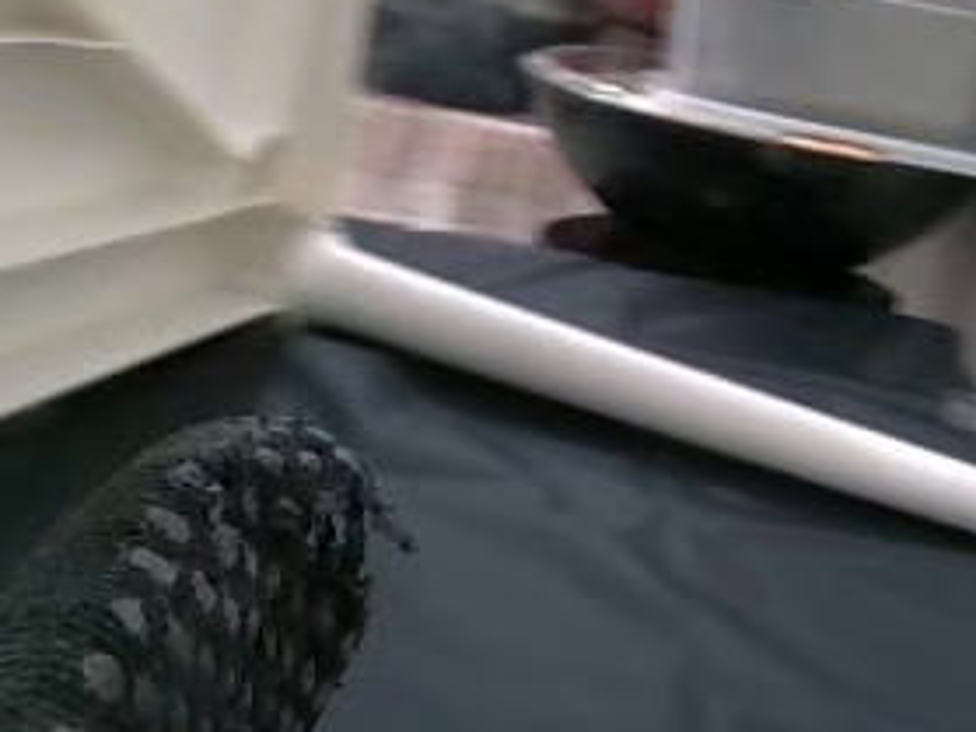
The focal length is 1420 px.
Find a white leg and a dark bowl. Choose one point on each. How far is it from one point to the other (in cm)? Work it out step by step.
White leg: at (358, 292), depth: about 63.5 cm
Dark bowl: at (778, 204), depth: about 94.0 cm
Gap across the image: about 23.2 cm
Depth gap = 94.0 - 63.5 = 30.5 cm
Distance = sqrt(gap across the image^2 + depth gap^2) = sqrt(23.2^2 + 30.5^2) = 38.3 cm
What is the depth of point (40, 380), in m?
0.472
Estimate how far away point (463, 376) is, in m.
0.641
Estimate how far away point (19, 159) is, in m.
0.426
